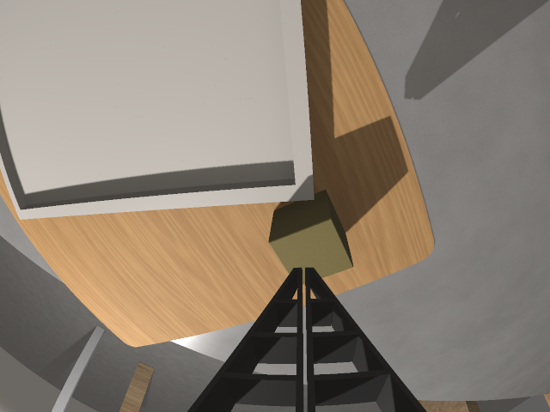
3D distance between the spot at pixel (320, 232) and the spot at pixel (119, 234) (centimetres): 12.5
the spot at pixel (430, 159) distance from lens (centimetres): 12.0
depth at the cube @ (310, 237) (centimetres): 11.2
farther from viewpoint the spot at pixel (214, 21) vs the spot at pixel (211, 170): spot at pixel (211, 170)
the spot at pixel (341, 184) camera depth (centimetres): 13.0
the spot at pixel (119, 234) distance to camera (centimetres): 15.6
estimated depth of the spot at pixel (320, 232) (centimetres): 11.0
